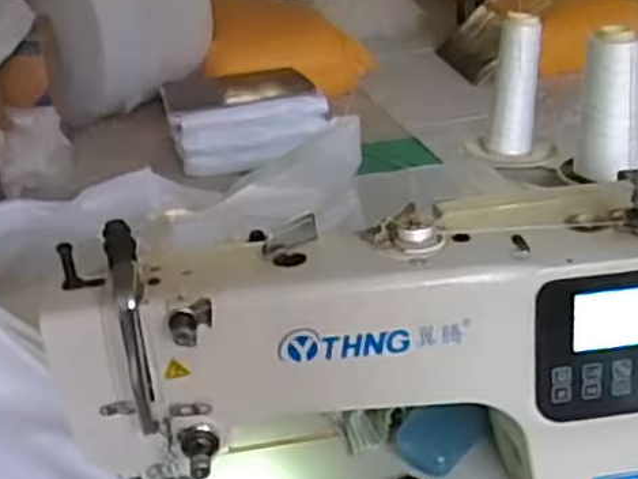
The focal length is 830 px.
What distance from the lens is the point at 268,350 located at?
52.2cm

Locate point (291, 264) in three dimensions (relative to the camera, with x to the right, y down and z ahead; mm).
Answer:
(-17, 16, 541)

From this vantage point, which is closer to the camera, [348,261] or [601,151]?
[348,261]

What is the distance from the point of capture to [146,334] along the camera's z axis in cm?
51.3

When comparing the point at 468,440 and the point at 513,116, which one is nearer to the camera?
the point at 468,440

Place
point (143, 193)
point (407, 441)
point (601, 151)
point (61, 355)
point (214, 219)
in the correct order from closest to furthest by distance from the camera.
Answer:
point (61, 355) < point (407, 441) < point (601, 151) < point (214, 219) < point (143, 193)

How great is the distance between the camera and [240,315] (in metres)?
0.51

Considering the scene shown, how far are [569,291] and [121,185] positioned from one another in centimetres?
204.6

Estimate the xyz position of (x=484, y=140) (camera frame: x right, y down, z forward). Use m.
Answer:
(0.215, -0.128, 1.063)

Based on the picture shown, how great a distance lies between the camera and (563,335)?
0.53 m

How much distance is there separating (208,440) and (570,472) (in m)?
0.26

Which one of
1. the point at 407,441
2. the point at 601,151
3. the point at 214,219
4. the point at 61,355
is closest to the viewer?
the point at 61,355

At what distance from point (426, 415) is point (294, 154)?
159.7cm

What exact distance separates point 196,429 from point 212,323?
87 millimetres

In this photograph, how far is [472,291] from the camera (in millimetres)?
522

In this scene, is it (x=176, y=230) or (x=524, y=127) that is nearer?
(x=524, y=127)

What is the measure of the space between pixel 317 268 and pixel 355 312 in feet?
0.12

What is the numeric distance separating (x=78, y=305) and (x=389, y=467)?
11.63 inches

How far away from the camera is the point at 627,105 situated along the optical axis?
90.5 cm

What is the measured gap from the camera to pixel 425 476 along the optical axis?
664mm

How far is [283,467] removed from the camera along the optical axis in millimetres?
699

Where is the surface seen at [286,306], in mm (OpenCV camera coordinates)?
(-20, 41, 515)

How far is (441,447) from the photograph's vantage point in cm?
68.0
